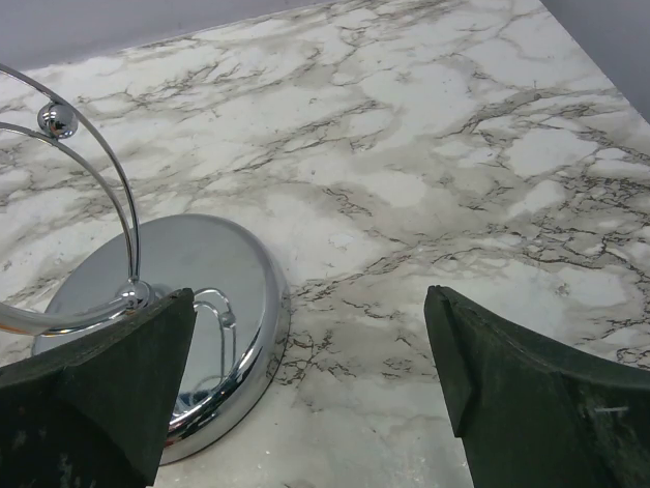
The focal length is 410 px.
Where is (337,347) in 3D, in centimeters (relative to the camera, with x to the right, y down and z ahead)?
(0.7, 5.5, 21.6)

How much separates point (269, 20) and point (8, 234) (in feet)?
1.071

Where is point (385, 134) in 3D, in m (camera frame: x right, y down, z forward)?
(0.045, -0.082, 0.304)

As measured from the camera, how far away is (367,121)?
31.6 cm

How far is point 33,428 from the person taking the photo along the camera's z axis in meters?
0.070

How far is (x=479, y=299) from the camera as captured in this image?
218mm

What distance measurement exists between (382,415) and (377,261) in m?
0.087

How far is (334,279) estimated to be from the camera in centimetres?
24.0

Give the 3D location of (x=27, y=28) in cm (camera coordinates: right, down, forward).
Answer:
(-33.2, -24.0, 45.1)

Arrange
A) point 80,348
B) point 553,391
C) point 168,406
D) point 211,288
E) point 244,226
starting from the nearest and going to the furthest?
point 553,391
point 80,348
point 168,406
point 211,288
point 244,226

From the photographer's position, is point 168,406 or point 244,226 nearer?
point 168,406

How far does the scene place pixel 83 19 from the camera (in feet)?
1.465

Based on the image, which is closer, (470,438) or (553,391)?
(553,391)

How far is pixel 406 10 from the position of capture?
0.403m

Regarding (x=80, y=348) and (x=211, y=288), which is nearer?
(x=80, y=348)

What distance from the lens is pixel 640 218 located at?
0.229 m

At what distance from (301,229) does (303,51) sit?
0.712ft

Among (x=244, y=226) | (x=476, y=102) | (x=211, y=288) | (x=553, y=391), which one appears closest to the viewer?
(x=553, y=391)

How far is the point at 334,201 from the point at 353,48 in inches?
7.40

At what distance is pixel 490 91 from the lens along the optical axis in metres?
0.312

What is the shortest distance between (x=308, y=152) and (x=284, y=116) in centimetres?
5.3

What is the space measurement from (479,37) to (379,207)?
20.9 cm

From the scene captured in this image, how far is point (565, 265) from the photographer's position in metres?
0.221
